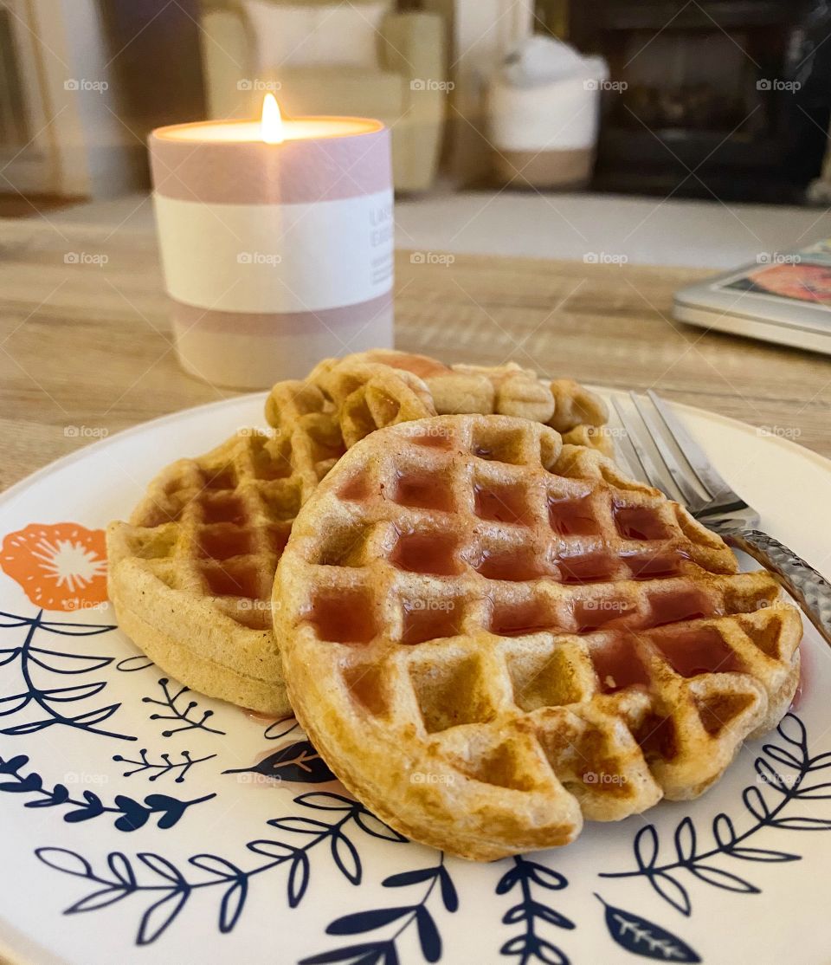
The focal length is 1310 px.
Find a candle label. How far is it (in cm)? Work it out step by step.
Position in the image: (278, 252)
Opposite edges: (162, 254), (391, 252)
Apparent size = √((391 - 162)² + (254 - 252)²) = 229 px
True size ≈ 7.3 cm
Distance = focal length × true size / apparent size = 1310 × 7.3 / 229 = 41.8 cm
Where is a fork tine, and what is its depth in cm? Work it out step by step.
Position in the image: (671, 460)
Opposite edges: (630, 391), (698, 509)
Apparent size = √((698 - 630)² + (509 - 391)²) = 136 px
True size ≈ 3.9 cm
Distance = focal length × true size / apparent size = 1310 × 3.9 / 136 = 37.6 cm
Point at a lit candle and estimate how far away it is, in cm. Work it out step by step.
Position in the image: (273, 242)
Opposite edges: (265, 386), (273, 100)
Apparent size = √((273 - 265)² + (386 - 100)²) = 286 px
True size ≈ 9.2 cm
Distance = focal length × true size / apparent size = 1310 × 9.2 / 286 = 42.1 cm
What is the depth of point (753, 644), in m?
0.300
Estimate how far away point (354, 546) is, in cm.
31.4
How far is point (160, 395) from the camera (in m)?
0.448
